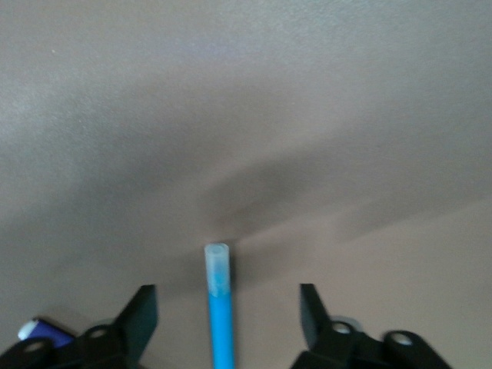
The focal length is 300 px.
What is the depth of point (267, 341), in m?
0.237
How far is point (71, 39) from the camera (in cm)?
15.0
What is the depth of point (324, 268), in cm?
21.0
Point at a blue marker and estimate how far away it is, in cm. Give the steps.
Pixel: (216, 251)
Opposite edges: (209, 307), (230, 305)
Size in pixels = √((230 - 209)² + (307 - 305)²) = 21 px
Real size ≈ 1.5 cm
Distance = focal length × real size / size in pixels = 300 × 1.5 / 21 = 21.4 cm
